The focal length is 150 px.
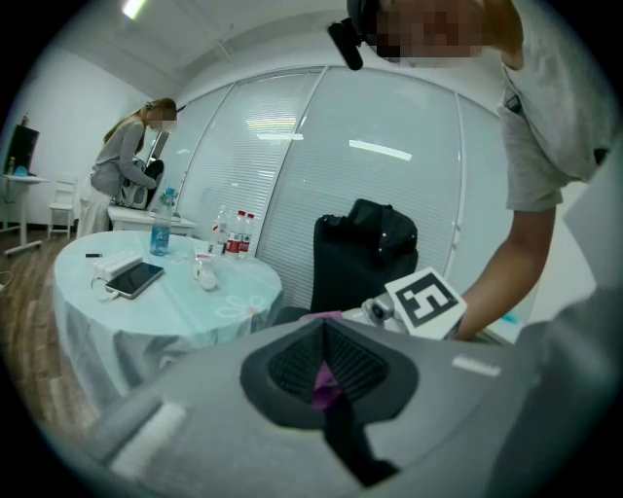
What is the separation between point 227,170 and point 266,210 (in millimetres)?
547

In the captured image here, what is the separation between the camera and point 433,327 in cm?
10.5

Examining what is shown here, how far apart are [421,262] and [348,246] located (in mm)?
469

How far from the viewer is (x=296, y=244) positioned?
0.85 m

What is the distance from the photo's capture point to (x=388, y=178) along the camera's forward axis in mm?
747

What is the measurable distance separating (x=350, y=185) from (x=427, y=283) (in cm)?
76.6

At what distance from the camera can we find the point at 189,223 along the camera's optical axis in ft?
2.89

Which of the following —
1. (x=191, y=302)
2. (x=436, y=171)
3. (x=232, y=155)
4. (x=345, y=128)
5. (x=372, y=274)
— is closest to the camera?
(x=191, y=302)

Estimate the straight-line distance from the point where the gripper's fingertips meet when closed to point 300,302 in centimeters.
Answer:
79.3

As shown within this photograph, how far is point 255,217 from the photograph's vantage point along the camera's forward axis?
906mm

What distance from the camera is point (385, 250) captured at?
1.940 ft

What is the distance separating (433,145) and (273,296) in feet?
4.00

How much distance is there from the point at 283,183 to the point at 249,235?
40.3 centimetres

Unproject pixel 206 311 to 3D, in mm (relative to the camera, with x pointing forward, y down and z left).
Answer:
(246, 130, 228)

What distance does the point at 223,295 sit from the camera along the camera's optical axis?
0.33 m

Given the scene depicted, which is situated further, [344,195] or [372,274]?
[344,195]

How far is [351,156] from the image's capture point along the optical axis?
2.580 ft

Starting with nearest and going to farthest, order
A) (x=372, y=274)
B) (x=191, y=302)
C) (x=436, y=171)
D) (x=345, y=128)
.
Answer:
(x=191, y=302), (x=372, y=274), (x=436, y=171), (x=345, y=128)

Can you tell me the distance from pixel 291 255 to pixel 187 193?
4.089 feet

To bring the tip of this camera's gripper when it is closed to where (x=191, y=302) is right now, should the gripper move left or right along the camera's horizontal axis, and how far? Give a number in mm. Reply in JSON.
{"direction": "left", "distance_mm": 278}

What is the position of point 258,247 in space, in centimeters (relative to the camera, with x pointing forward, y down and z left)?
(90.3, -0.6, 38.1)

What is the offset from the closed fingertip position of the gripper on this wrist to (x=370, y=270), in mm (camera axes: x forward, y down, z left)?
(482, 40, -211)

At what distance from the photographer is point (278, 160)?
0.88 meters

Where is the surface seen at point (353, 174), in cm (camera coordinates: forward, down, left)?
(78.6, -42.9, -20.7)

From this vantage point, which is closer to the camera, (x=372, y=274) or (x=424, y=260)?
(x=372, y=274)

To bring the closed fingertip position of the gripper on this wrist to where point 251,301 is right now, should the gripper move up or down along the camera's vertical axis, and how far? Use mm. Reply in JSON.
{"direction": "down", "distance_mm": 86}

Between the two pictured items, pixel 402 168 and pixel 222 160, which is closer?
pixel 402 168
